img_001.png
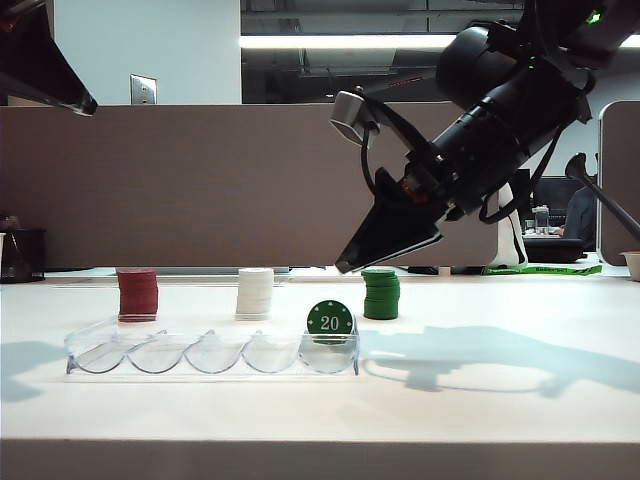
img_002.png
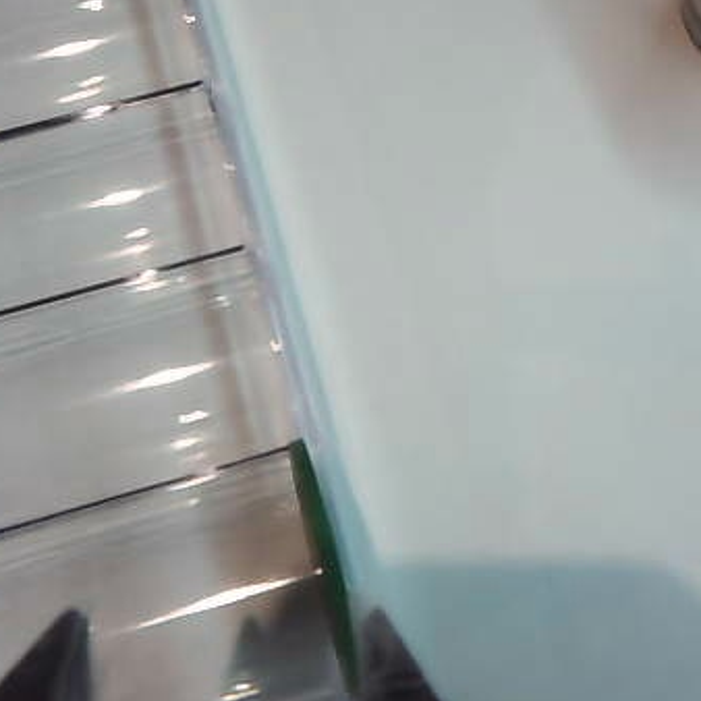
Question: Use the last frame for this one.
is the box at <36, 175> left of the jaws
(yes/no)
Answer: yes

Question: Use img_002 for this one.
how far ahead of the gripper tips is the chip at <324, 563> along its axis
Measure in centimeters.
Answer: 4.2 cm

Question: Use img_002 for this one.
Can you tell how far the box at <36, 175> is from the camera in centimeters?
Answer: 21.0 cm

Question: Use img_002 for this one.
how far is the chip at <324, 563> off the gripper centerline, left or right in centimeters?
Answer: right: 1.0 cm

